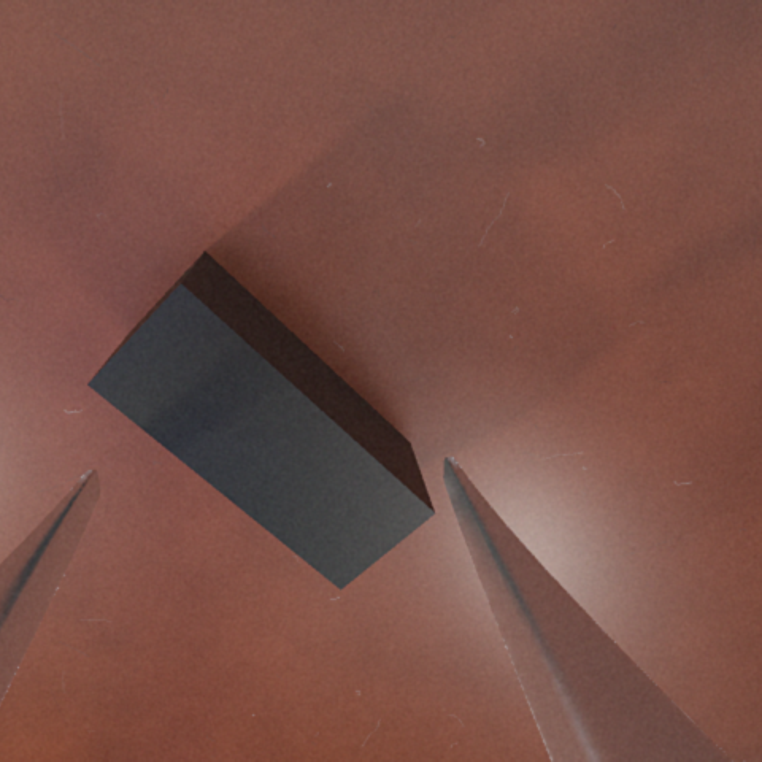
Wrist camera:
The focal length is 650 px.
### Please find the distance between the block at (267, 424) and the gripper's fingertips. Report lengths in cm.
1.5 cm

### Please find the distance between pixel (523, 124) and the gripper's fingertips. Report lengths in cm.
11.6 cm

### Please find the distance between pixel (418, 388) and the gripper's fingertips. Report lengths in cm.
6.1 cm

### Please find the distance between pixel (732, 719) and the gripper's fingertips. Report lengths in cm.
22.9 cm

